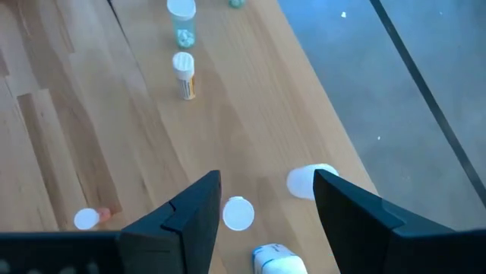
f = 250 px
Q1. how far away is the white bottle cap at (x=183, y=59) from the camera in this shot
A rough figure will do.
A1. I'd say 0.21m.

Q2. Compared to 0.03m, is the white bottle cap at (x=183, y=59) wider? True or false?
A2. false

